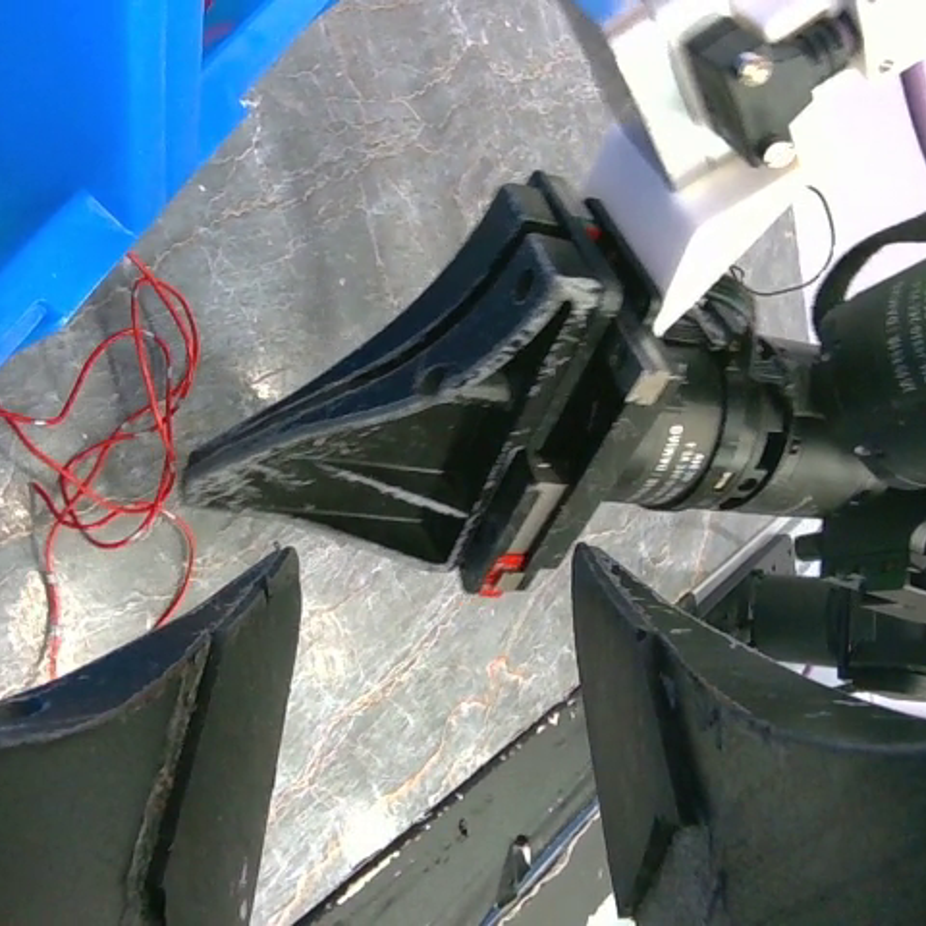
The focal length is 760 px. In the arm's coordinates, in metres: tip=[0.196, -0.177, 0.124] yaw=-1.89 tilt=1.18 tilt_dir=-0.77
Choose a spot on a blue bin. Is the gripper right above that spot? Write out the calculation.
Blue bin: at (4, 139)
Spot straight below the gripper: (152, 560)
Offset right in the image ≈ -0.061 m
Offset up in the image ≈ 0.090 m
Image right, in the arm's axes = (cos(yaw), sin(yaw)) = (cos(-1.89), sin(-1.89)) = (-0.314, -0.949)
Image up, in the arm's axes = (-sin(yaw), cos(yaw)) = (0.949, -0.314)
Move = offset right × image right + offset up × image up = -0.061 × (-0.314, -0.949) + 0.090 × (0.949, -0.314) = (0.105, 0.030) m
Target = tip + move = (0.196, -0.177) + (0.105, 0.030) = (0.301, -0.147) m
Length of the move = √(0.105² + 0.030²) = 0.109 m
Lined up (within 0.02 m)? 0.109 ≥ 0.02, so no
